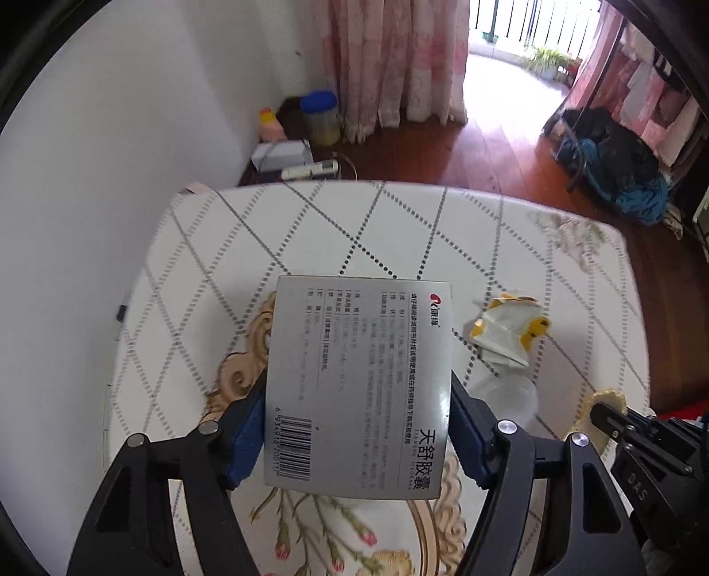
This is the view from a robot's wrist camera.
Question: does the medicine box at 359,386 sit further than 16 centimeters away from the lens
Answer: No

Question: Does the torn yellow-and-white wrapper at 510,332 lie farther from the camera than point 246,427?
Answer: Yes

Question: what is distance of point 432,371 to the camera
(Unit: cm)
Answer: 8.9 centimeters, roughly.

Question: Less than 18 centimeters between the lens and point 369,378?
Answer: Yes

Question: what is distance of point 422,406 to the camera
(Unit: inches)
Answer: Depth: 3.4 inches.

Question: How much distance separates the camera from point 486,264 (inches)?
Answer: Approximately 8.0 inches.

